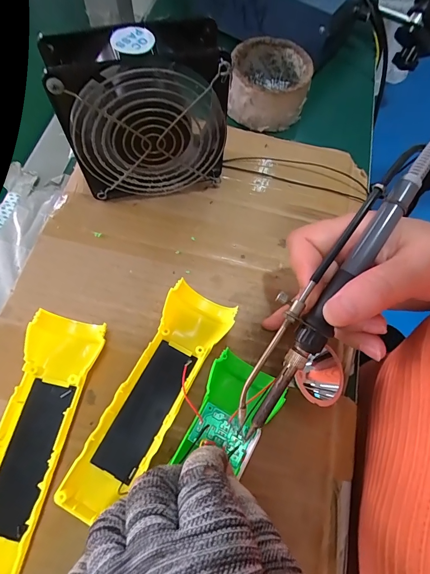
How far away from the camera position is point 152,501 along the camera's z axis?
0.143 metres

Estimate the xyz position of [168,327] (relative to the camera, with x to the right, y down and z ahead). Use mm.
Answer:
(-34, 30, 245)

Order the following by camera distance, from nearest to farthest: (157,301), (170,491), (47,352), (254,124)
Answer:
(170,491)
(47,352)
(157,301)
(254,124)

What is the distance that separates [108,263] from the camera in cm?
28.5

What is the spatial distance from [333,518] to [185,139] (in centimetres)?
29.3

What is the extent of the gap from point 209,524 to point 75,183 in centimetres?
29.6

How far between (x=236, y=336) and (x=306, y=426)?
0.083m

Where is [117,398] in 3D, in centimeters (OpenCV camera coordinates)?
(-6.5, 7.5, 22.5)

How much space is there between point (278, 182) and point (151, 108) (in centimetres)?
14.6

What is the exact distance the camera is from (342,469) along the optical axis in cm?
23.8

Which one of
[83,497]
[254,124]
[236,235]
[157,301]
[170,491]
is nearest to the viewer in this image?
[170,491]

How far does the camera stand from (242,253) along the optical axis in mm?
298

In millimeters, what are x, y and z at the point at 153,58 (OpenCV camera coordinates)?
(-39, -146, 213)

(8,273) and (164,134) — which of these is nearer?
(164,134)

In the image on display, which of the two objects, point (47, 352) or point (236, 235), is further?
point (236, 235)

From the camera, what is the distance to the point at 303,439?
0.783 ft

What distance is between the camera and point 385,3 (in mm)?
1113

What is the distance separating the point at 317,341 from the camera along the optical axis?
0.198m

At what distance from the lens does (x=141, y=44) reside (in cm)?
21.6

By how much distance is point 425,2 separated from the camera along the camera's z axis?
1.334 ft

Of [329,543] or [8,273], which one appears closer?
[329,543]

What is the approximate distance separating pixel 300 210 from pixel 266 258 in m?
0.062

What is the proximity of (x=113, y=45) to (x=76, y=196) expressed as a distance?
0.137 metres
